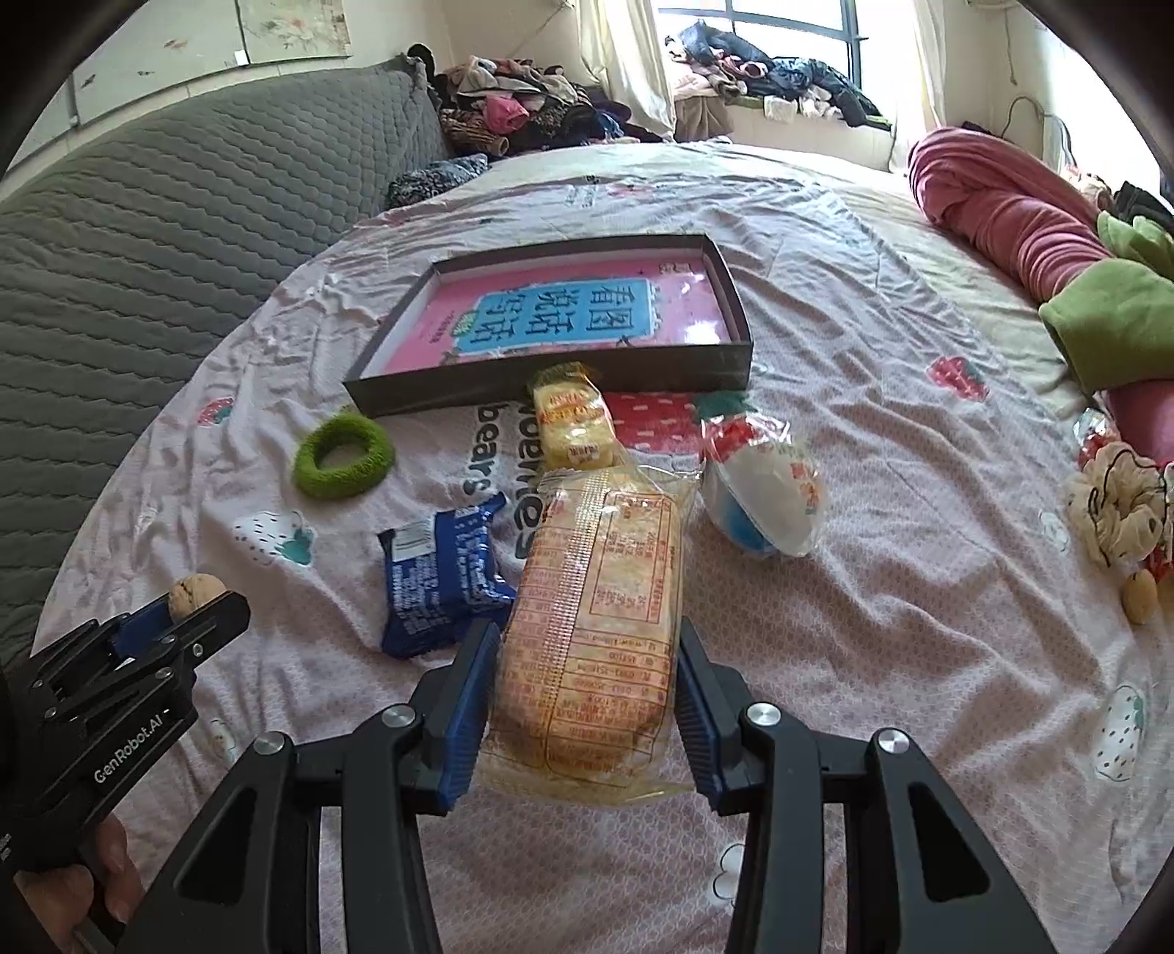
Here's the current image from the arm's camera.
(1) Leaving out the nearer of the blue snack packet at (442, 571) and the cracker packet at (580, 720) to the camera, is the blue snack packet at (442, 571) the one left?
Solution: Yes.
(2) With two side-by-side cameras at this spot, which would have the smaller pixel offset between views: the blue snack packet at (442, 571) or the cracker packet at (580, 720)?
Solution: The blue snack packet.
